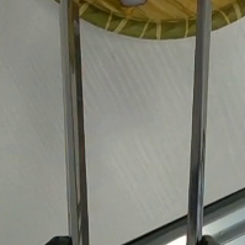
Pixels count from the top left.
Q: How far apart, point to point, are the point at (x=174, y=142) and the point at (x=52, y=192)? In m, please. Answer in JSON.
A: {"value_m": 0.083}
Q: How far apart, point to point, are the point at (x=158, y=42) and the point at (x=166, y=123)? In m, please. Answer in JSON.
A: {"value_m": 0.049}
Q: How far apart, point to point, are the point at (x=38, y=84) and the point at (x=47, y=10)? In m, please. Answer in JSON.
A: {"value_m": 0.042}
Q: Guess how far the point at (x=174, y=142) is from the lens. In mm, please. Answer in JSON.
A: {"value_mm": 302}
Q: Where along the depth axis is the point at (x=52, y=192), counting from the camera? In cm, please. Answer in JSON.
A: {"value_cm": 30.3}
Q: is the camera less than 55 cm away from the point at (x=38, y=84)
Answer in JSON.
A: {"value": true}
